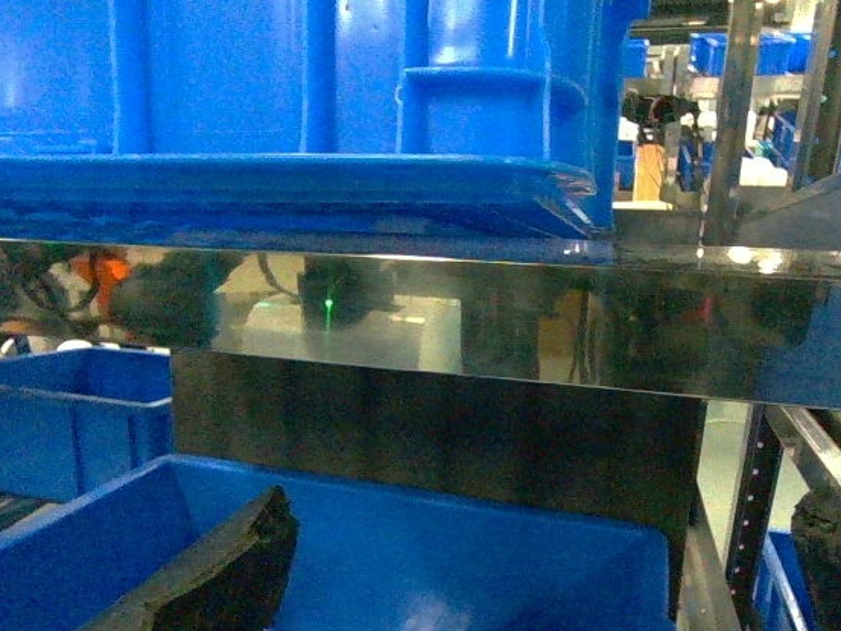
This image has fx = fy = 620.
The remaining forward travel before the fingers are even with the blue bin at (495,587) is 26.9 cm.
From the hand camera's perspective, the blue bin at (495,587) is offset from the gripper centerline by 33.2 cm down.
